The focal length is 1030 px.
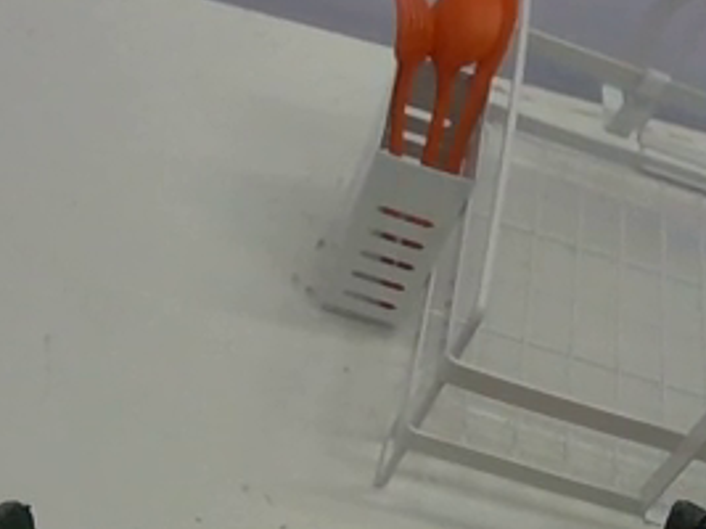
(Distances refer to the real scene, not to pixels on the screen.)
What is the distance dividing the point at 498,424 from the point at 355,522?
103 millimetres

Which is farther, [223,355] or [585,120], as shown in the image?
[585,120]

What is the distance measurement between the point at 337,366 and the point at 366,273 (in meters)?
0.05

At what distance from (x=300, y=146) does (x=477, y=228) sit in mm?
122

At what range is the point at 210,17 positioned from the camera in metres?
0.72

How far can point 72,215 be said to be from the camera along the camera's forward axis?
1.878 ft

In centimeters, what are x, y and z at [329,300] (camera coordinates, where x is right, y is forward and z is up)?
(-1.2, 56.1, -2.0)

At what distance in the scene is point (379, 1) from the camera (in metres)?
0.75

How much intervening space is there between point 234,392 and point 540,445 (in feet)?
0.54

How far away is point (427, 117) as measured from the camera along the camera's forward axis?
0.53 metres

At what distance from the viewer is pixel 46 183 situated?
58.5cm

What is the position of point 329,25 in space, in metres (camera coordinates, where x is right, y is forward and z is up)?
(-0.016, 0.766, 0.168)

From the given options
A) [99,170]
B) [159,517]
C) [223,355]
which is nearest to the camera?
[159,517]

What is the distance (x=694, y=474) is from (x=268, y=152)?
0.32 meters

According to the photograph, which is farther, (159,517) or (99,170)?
(99,170)

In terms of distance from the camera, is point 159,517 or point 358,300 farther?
point 358,300

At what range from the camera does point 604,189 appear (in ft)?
2.31

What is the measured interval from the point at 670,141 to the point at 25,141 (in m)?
0.44

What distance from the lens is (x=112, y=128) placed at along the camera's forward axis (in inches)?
24.66

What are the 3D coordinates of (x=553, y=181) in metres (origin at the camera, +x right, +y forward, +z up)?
(0.134, 0.695, 0.054)

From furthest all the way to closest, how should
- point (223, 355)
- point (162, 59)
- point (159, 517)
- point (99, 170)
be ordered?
1. point (162, 59)
2. point (99, 170)
3. point (223, 355)
4. point (159, 517)

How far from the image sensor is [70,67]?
0.66 metres

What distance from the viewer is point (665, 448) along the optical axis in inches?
18.00
